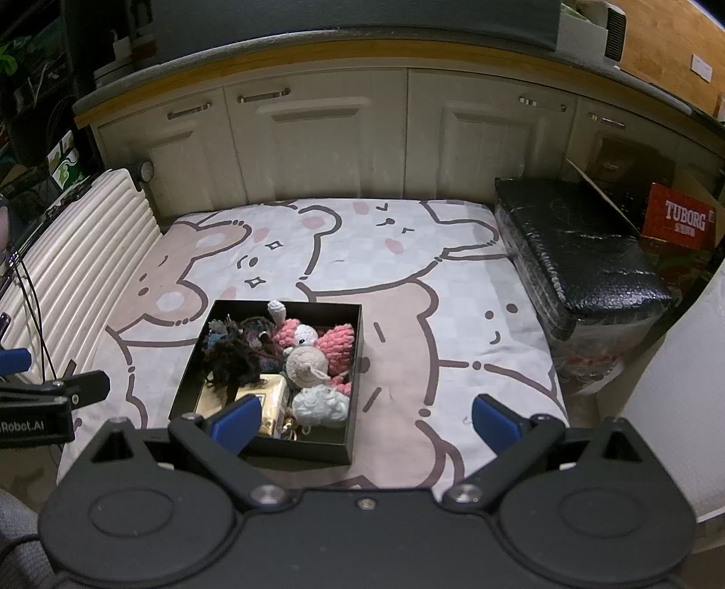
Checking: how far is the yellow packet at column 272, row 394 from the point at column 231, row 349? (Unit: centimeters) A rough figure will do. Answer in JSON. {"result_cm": 7}
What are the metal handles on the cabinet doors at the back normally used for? They are used for pulling the cabinet doors open and shut.
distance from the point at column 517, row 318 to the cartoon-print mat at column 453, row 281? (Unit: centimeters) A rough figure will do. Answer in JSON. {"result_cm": 12}
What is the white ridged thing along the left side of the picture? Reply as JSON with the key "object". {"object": "white ridged panel, which looks like a radiator or heater"}
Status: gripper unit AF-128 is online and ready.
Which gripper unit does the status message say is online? The status message says gripper unit AF-128 is online.
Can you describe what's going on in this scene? A black robot gripper with blue pads reaches in over a cloth printed with cartoon animals. An open black box on the cloth holds knitted items and a yellowish packet. Cream cabinets stand behind it, with a dark plastic-wrapped bundle and a red Tuborg box off to the right.
